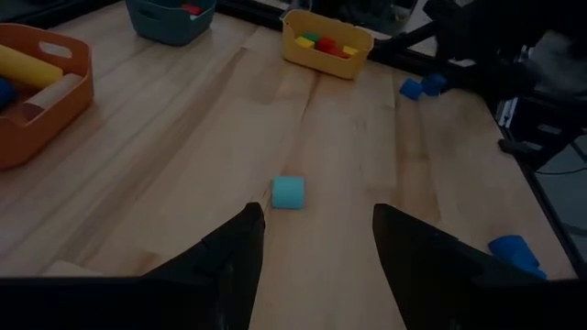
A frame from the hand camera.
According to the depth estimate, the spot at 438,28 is 43.3 centimetres from the camera.
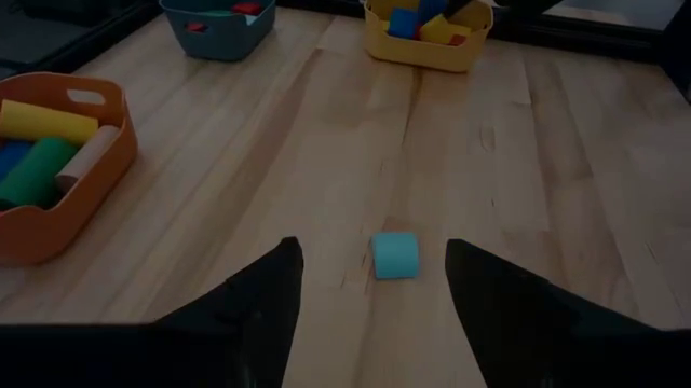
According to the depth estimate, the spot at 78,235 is 25.7 centimetres from the camera.
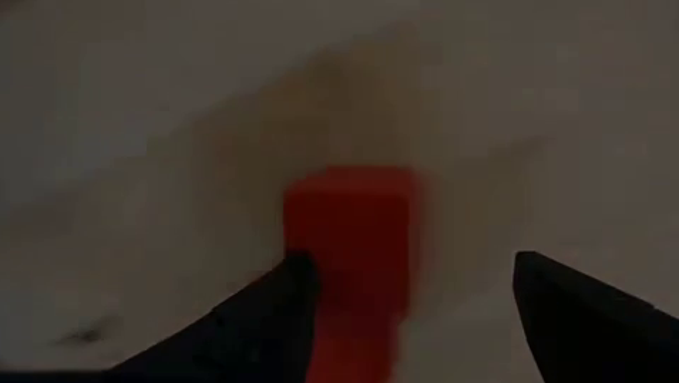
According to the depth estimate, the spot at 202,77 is 12.4 centimetres from the camera.
